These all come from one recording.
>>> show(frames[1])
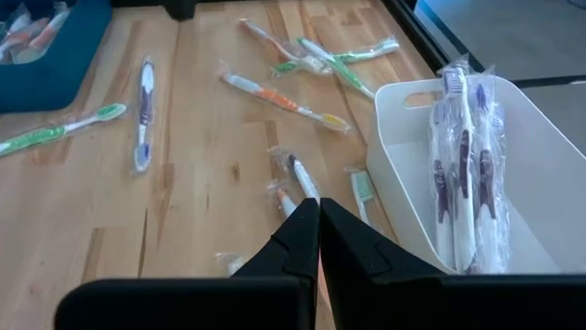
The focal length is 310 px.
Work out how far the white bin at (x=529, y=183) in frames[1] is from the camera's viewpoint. The depth is 275 mm.
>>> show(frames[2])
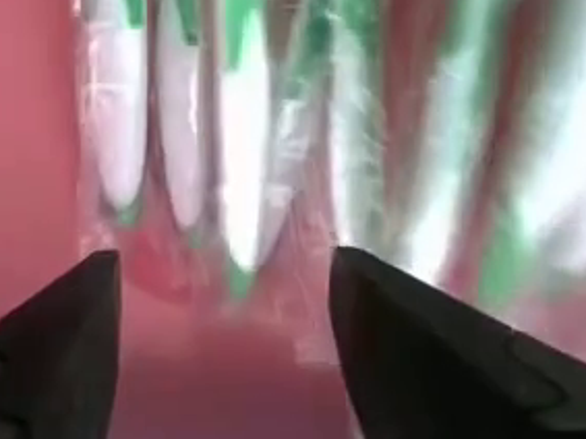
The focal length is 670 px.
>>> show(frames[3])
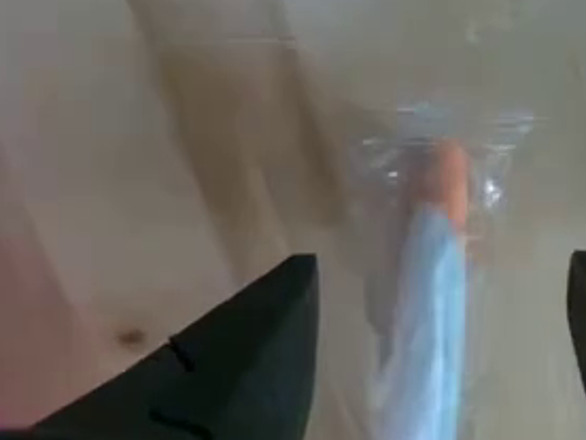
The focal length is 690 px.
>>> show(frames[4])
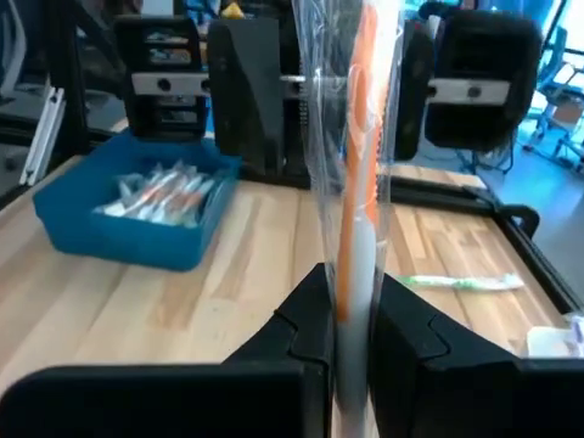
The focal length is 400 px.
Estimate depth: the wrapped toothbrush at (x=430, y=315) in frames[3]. Around 124 mm.
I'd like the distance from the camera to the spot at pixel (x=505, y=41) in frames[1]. That's 2022 mm.
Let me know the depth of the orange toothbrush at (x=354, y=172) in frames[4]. It's about 84 mm away.
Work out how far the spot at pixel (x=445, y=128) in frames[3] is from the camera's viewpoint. I'd say 114 mm.
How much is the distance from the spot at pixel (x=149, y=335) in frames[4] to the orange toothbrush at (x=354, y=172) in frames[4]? They're about 357 mm apart.
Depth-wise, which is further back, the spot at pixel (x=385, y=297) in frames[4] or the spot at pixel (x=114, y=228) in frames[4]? It would be the spot at pixel (x=114, y=228) in frames[4].
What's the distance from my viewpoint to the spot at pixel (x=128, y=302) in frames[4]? Close to 416 mm.
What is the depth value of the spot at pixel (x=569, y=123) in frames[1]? It's 1575 mm away.
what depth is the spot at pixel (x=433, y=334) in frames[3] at Roughly 124 mm.
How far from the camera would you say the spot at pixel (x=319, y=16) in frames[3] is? The spot at pixel (x=319, y=16) in frames[3] sits about 110 mm away.
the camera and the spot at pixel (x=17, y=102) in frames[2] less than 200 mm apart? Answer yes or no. Yes
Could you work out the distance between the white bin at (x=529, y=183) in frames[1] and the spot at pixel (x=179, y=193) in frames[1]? Close to 319 mm.
